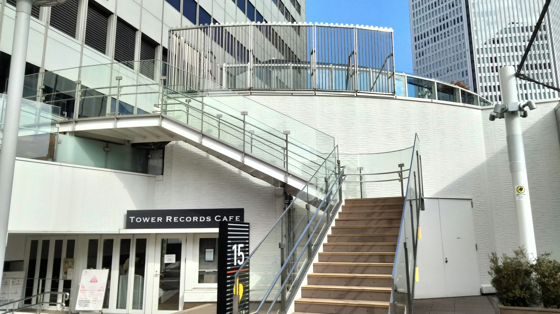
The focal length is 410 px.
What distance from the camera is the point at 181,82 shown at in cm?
1077

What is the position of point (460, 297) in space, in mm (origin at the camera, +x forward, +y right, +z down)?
(9648, 4260, 3312)

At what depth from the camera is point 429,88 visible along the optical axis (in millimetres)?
11336

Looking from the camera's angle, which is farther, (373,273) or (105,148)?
(105,148)

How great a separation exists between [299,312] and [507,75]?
602cm

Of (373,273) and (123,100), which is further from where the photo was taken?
(123,100)

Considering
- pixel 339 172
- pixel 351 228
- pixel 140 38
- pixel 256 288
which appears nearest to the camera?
pixel 256 288

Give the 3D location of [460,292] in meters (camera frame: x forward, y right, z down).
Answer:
(9.77, 4.29, 3.24)

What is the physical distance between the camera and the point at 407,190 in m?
6.12

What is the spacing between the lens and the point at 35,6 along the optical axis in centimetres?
1048

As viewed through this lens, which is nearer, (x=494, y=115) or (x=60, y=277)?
(x=494, y=115)

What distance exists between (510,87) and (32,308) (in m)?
11.9

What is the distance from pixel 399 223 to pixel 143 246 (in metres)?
6.17

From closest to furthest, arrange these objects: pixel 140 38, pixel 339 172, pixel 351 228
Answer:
pixel 351 228 → pixel 339 172 → pixel 140 38

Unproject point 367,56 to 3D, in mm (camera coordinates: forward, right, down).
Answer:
(11430, 2431, -2813)

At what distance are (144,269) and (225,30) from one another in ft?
22.3

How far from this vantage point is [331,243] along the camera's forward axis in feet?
23.6

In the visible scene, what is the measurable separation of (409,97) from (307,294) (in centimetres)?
687

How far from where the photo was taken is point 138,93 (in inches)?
358

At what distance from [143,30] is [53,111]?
5.96 m

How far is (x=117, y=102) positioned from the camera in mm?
9109

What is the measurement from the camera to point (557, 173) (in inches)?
402

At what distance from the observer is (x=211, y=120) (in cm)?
909
